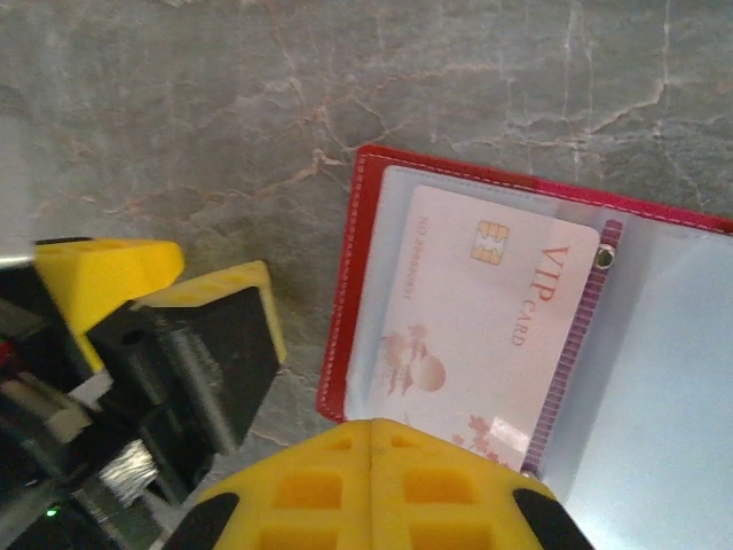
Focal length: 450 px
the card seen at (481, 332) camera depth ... 138 millimeters
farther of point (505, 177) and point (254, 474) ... Point (505, 177)
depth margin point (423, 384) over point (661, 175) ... 41 millimeters
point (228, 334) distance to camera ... 139 millimeters
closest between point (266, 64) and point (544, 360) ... Point (544, 360)
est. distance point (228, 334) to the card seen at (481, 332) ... 78 millimeters
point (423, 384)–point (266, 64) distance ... 131 millimeters
